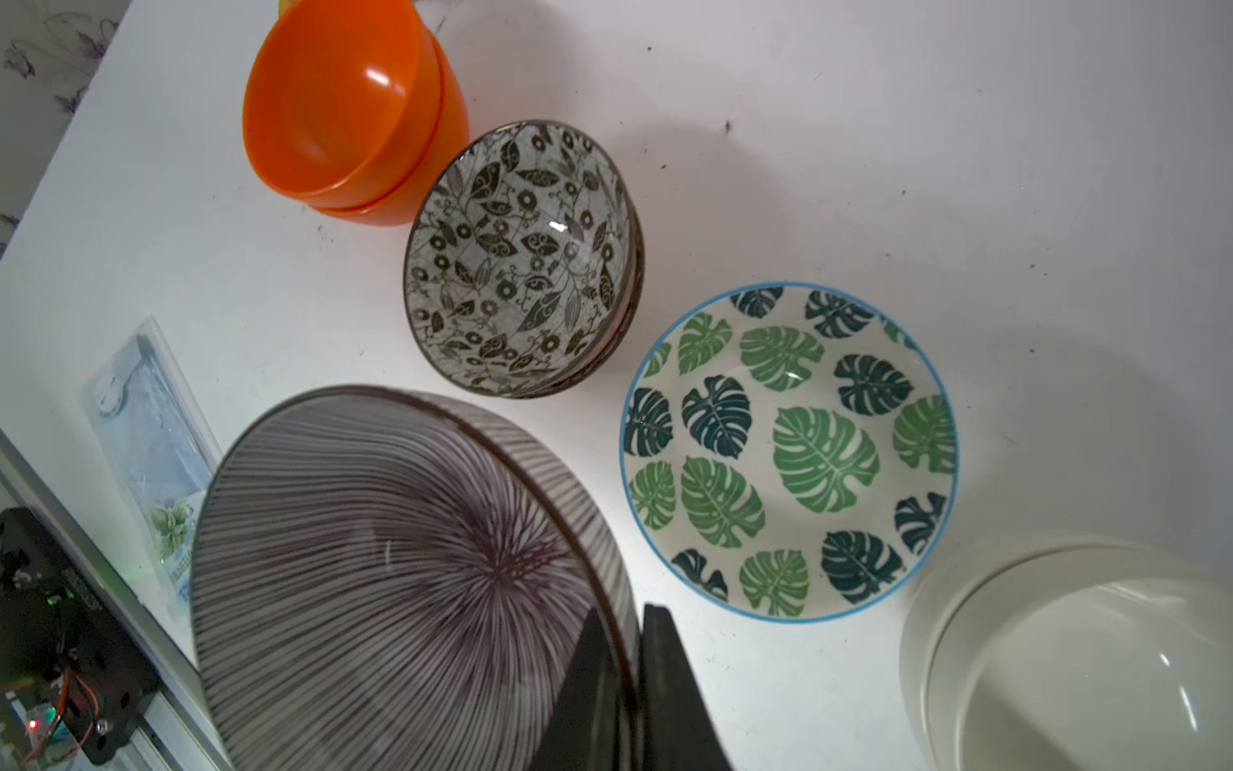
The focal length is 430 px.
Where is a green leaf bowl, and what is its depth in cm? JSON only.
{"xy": [790, 448], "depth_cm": 20.7}
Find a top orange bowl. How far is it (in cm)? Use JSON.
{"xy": [344, 78], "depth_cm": 25.2}
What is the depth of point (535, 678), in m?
0.124
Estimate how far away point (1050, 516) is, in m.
0.201
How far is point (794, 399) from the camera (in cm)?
20.8
